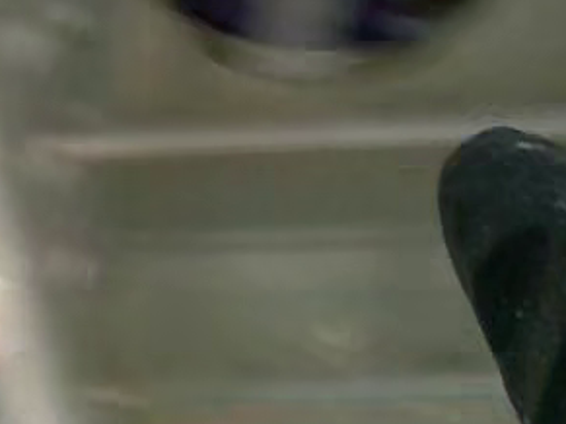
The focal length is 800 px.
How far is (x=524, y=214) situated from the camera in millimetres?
86

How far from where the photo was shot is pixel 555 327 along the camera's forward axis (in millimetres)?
82

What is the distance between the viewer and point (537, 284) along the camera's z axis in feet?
0.276

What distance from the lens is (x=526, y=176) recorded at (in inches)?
3.59
